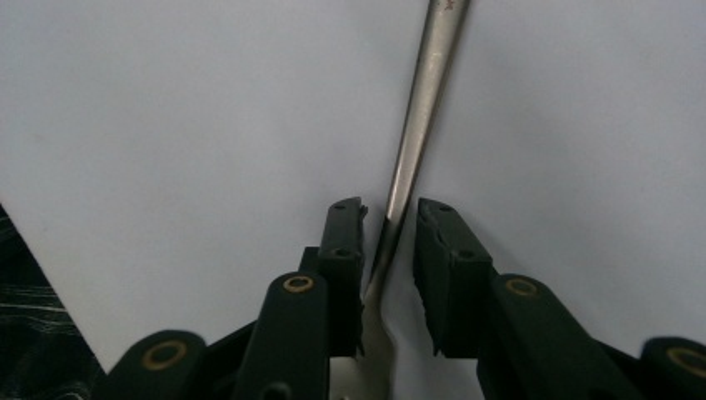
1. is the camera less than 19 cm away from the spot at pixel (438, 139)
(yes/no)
yes
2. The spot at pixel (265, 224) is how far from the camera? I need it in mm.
113 mm or so.
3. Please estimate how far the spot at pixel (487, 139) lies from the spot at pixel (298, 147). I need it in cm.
approx 5.7 cm
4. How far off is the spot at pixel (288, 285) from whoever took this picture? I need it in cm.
The camera is 6.8 cm from the spot at pixel (288, 285).
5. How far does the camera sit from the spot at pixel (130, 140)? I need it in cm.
It's about 11.9 cm away.
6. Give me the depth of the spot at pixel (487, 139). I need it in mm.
Its depth is about 108 mm.
